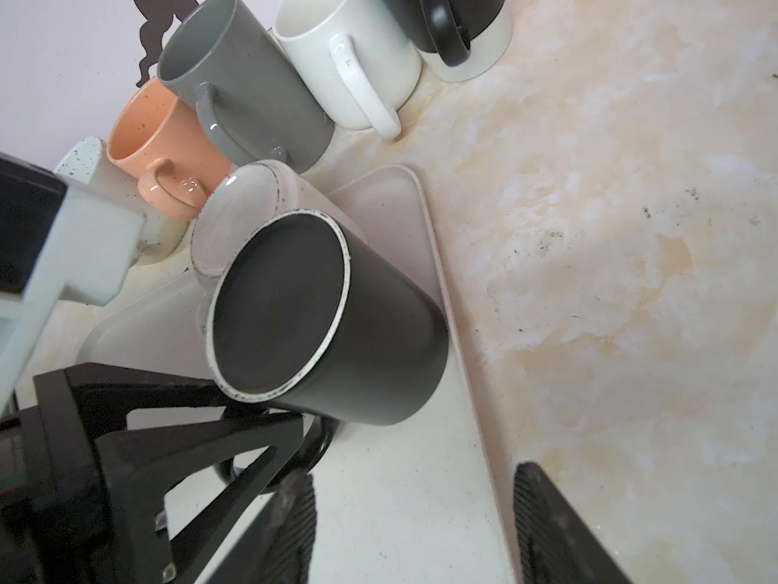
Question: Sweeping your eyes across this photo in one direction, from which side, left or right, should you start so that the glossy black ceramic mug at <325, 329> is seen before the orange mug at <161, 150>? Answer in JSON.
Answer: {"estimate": "right"}

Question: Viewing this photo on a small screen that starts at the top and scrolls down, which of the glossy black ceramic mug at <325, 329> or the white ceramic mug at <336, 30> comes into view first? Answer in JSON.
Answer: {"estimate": "the white ceramic mug"}

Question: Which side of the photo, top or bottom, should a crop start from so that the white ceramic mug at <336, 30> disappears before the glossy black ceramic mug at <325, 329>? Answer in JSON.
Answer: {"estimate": "top"}

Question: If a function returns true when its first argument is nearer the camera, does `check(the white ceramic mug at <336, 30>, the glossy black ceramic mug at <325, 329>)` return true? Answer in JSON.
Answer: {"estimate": "no"}

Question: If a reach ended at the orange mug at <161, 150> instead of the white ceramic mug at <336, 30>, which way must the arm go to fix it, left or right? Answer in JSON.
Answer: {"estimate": "right"}

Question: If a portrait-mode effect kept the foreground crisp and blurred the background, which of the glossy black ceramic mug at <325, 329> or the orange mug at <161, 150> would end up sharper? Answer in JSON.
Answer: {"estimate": "the glossy black ceramic mug"}

